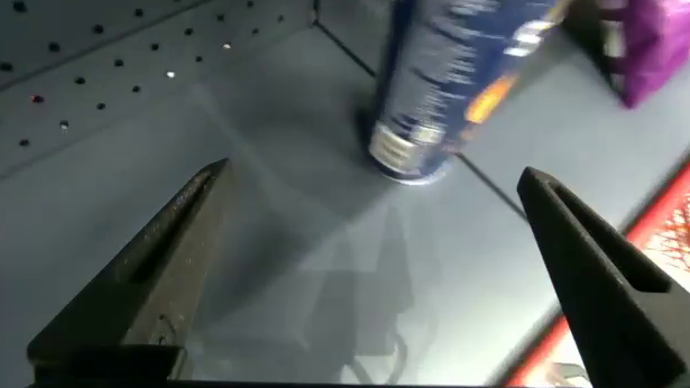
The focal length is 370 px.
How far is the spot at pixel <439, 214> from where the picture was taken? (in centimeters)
about 24.0 cm
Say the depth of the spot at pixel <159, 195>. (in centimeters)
about 22.7 cm
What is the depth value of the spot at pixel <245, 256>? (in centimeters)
about 21.7 cm
